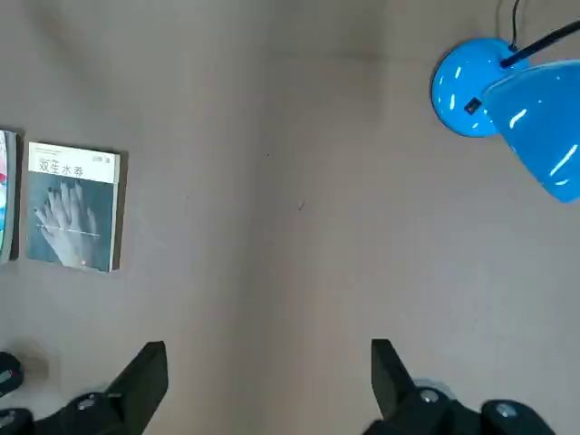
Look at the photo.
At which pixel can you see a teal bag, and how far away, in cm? Not in the image
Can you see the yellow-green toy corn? Nope
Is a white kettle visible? Nope
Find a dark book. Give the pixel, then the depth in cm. x=72, y=206, 61.2 cm
